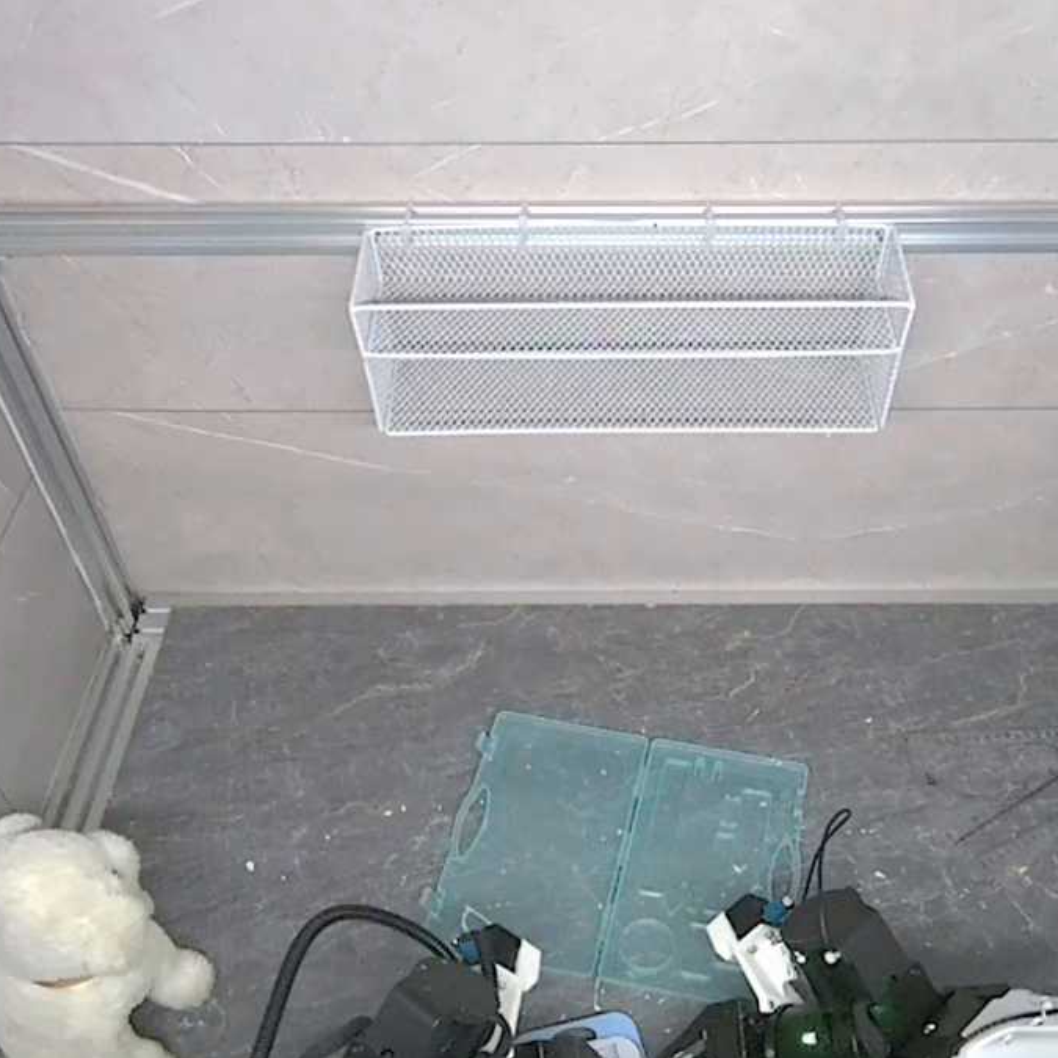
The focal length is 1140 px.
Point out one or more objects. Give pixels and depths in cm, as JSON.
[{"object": "white wire mesh basket", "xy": [712, 344], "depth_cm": 90.1}]
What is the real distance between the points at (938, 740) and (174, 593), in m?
0.831
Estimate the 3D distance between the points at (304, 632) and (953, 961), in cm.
72.4
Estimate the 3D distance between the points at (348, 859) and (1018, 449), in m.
0.752
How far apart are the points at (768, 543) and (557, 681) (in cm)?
27.1
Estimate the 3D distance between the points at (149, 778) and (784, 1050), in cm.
66.1
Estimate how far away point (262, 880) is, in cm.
102.1
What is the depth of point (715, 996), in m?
0.946
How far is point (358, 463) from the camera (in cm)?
113.7
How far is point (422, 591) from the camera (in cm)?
127.4
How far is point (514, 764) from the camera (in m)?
1.087
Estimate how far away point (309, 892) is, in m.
1.009
